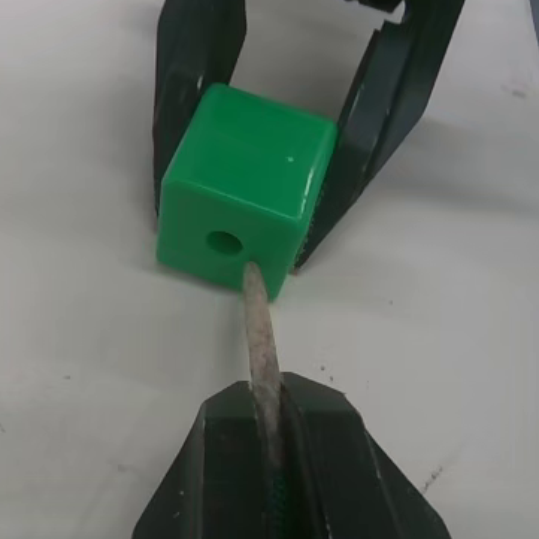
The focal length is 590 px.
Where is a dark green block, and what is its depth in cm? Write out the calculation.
Location: (248, 190)
Edge pixels: (209, 281), (270, 100)
Apparent size = sqrt((270 - 209)^2 + (281 - 100)^2) = 191 px
Real size: about 4.0 cm
Depth = focal length * real size / apparent size = 590 * 4.0 / 191 = 12.4 cm
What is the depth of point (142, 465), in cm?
11.1
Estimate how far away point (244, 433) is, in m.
0.07
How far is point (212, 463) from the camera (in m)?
0.07
